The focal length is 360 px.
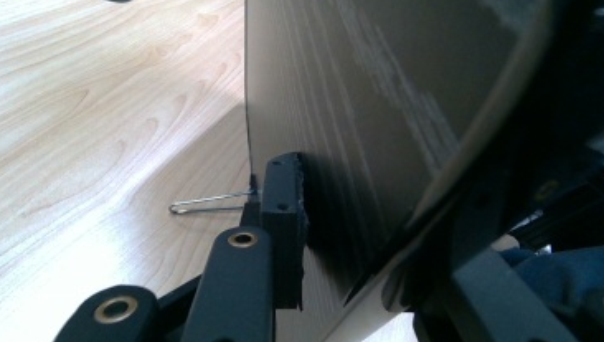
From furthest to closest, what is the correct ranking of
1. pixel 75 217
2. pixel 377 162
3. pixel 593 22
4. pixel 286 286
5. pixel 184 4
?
pixel 184 4 → pixel 75 217 → pixel 286 286 → pixel 377 162 → pixel 593 22

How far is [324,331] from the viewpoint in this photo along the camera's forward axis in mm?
92

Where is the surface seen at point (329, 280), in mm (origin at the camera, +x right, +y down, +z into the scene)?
(7, 27, 88)

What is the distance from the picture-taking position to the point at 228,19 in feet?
1.630

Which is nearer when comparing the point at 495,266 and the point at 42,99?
the point at 495,266

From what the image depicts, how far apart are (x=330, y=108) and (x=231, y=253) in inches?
1.65

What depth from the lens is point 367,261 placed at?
0.066 m

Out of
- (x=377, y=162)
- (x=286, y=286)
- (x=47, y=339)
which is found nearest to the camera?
(x=377, y=162)

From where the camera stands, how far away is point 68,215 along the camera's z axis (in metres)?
0.258

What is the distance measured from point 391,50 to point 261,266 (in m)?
0.045

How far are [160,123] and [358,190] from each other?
0.315 m

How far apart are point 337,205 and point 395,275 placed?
0.93 inches

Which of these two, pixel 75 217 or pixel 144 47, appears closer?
pixel 75 217

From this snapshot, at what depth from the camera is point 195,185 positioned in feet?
1.053

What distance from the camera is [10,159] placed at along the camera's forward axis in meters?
0.263

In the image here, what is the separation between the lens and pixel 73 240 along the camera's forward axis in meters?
0.250

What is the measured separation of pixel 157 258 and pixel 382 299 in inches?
9.37

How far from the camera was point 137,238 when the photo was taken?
27.1 cm

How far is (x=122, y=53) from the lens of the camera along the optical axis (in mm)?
376

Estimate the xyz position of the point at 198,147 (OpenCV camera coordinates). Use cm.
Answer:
(-10.0, -2.2, 34.7)

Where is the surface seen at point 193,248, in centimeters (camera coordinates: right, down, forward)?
(-8.8, 6.3, 28.6)

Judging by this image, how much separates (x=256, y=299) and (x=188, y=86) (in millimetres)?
367

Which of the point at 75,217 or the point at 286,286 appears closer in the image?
the point at 286,286
